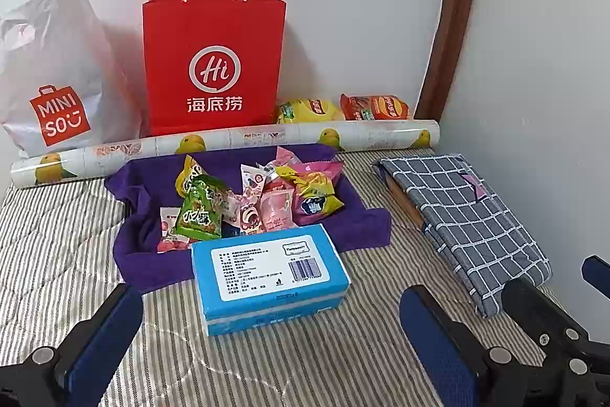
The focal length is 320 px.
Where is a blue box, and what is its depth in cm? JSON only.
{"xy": [254, 280], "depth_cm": 31.5}
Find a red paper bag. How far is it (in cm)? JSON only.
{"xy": [211, 51], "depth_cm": 47.0}
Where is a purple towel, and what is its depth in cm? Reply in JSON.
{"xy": [144, 183], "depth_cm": 48.4}
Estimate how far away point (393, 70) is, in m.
0.733
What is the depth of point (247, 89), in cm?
53.5
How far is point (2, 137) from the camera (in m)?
0.533
